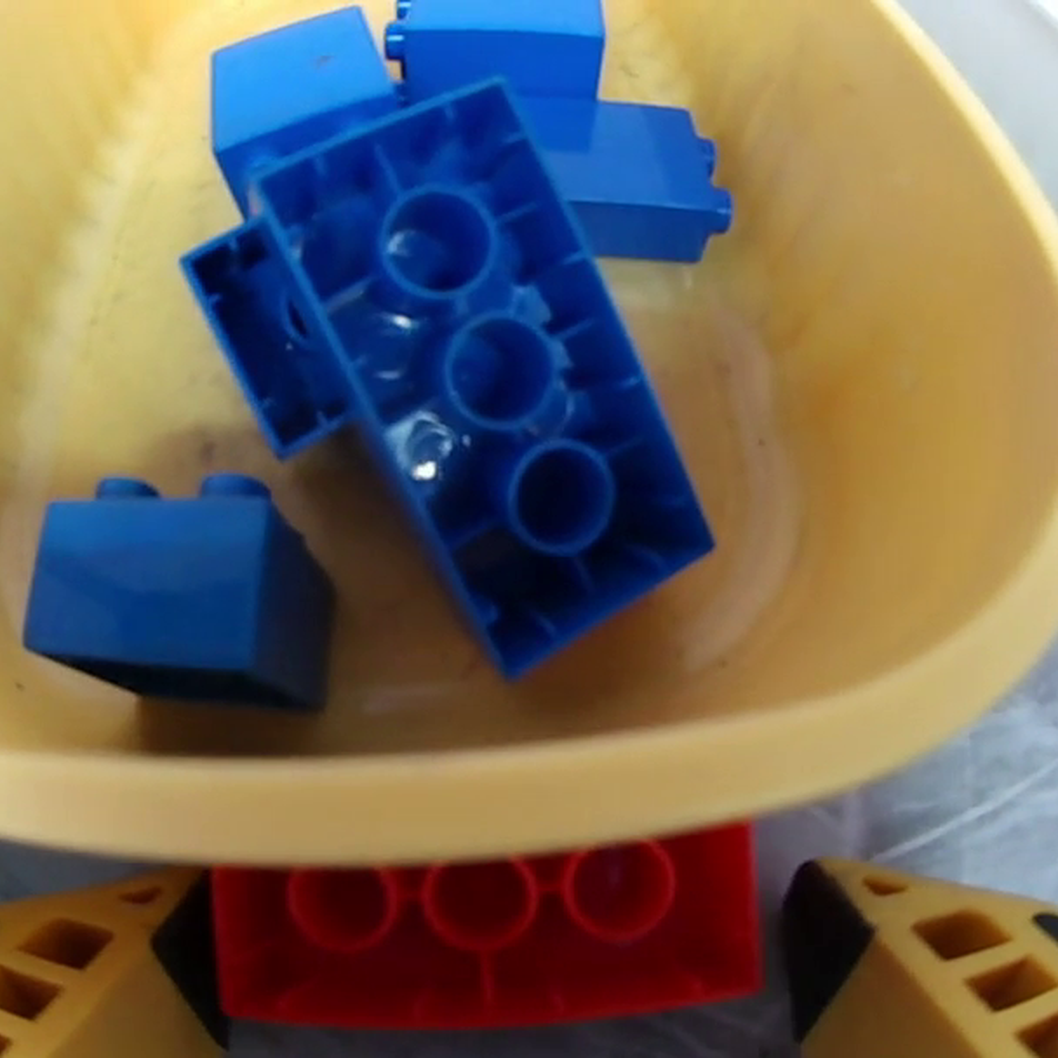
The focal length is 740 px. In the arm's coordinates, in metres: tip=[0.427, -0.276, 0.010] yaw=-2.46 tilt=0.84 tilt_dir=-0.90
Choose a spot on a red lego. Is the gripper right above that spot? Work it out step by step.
Red lego: pixel (484, 931)
Spot straight below the gripper: (533, 904)
Error right in the image ≈ -0.006 m
Error up in the image ≈ -0.001 m
Image right, in the arm's axes = (cos(yaw), sin(yaw)) = (cos(-2.46), sin(-2.46)) = (-0.777, -0.630)
Image up, in the arm's axes = (-sin(yaw), cos(yaw)) = (0.630, -0.777)
Move = error right × image right + error up × image up = -0.006 × (-0.777, -0.630) + (-0.001) × (0.630, -0.777) = (0.004, 0.005) m
Target = tip + move = (0.427, -0.276) + (0.004, 0.005) = (0.431, -0.271) m
Length of the move = √(0.004² + 0.005²) = 0.006 m
Lined up (within 0.02 m)? 0.006 < 0.02, so yes
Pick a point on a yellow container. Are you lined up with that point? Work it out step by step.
Yellow container: pixel (921, 348)
Spot straight below the gripper: (533, 904)
Error right in the image ≈ 0.048 m
Error up in the image ≈ 0.064 m
Image right, in the arm's axes = (cos(yaw), sin(yaw)) = (cos(-2.46), sin(-2.46)) = (-0.777, -0.630)
Image up, in the arm's axes = (-sin(yaw), cos(yaw)) = (0.630, -0.777)
Move = error right × image right + error up × image up = 0.048 × (-0.777, -0.630) + 0.064 × (0.630, -0.777) = (0.003, -0.080) m
Target = tip + move = (0.427, -0.276) + (0.003, -0.080) = (0.430, -0.356) m
Length of the move = √(0.003² + (-0.080)²) = 0.080 m
Lined up (within 0.02 m)? 0.080 ≥ 0.02, so no
